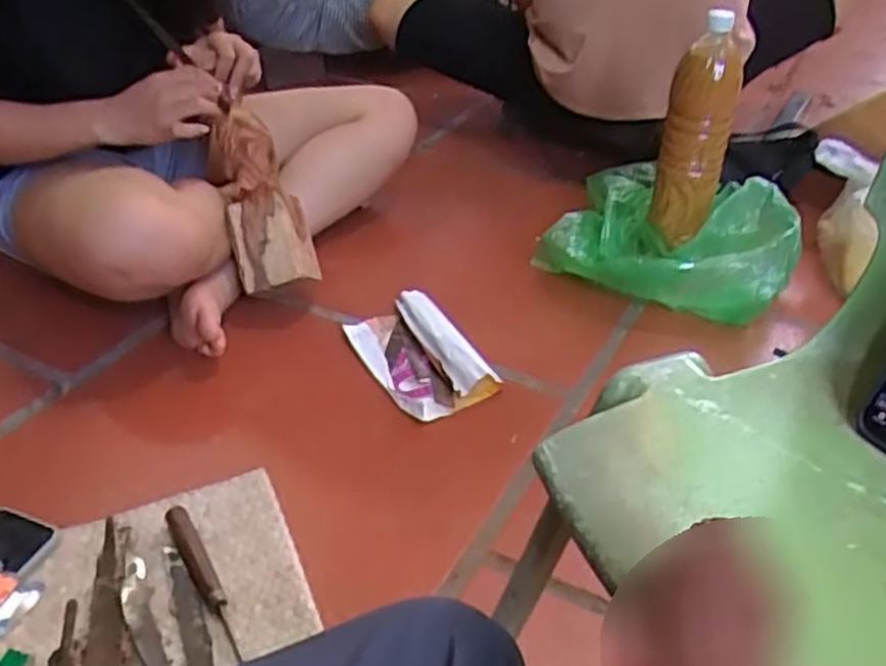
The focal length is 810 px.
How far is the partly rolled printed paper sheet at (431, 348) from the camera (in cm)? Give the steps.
Edges: (398, 294), (485, 400)
Actual span ≈ 15.7 cm
Span in pixels = sqrt((485 - 398)^2 + (400 - 294)^2) = 137 px
Distance = focal length * actual span / span in pixels = 810 * 15.7 / 137 = 92.8 cm
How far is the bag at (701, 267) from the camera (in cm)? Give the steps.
Edges: (561, 216), (789, 281)
Actual span ≈ 31.7 cm
Span in pixels = sqrt((789 - 561)^2 + (281 - 216)^2) = 237 px
Distance = focal length * actual span / span in pixels = 810 * 31.7 / 237 = 108.3 cm
